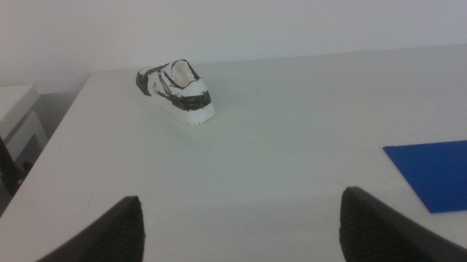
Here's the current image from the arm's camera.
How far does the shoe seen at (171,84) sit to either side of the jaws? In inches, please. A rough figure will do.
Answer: 3 inches to the left
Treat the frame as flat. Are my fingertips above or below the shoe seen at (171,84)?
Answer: below
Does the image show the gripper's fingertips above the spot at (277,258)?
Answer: yes
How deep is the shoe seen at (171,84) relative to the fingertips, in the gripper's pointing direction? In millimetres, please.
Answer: 327 millimetres
